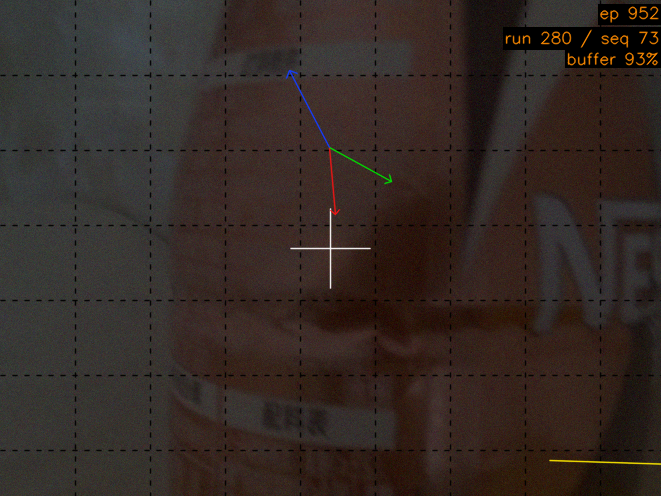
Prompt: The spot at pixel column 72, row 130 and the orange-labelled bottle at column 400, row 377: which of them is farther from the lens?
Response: the spot at pixel column 72, row 130

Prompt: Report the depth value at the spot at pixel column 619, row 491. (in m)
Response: 0.065 m

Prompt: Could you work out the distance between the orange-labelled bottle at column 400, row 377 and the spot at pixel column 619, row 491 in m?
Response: 0.029 m

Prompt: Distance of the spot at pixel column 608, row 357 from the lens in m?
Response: 0.062 m

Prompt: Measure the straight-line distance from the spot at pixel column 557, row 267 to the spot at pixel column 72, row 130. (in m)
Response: 0.169 m

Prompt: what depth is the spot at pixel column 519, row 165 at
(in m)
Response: 0.060 m

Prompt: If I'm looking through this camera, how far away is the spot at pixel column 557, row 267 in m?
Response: 0.060 m

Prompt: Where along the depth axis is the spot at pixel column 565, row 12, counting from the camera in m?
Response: 0.062 m

